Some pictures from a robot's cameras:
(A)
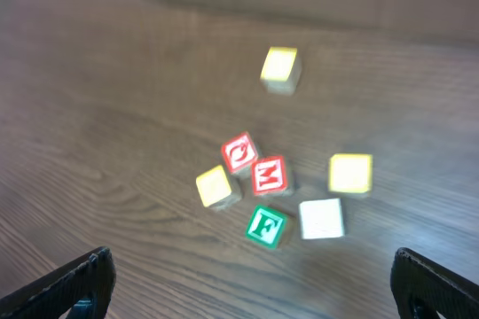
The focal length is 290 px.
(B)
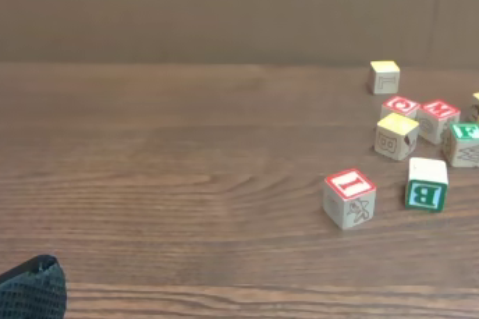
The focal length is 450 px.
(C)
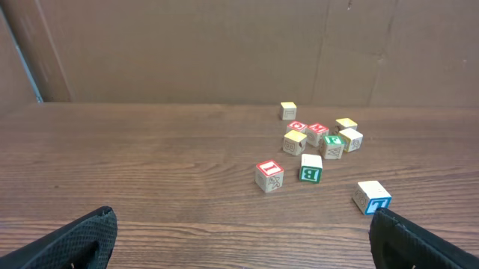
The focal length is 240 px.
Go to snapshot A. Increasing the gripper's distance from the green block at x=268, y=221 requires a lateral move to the left.
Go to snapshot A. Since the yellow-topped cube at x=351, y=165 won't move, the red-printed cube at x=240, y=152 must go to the right in the image to meet it.
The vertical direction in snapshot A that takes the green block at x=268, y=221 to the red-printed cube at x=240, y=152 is up.
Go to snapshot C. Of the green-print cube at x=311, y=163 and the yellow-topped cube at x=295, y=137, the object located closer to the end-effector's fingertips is the green-print cube.
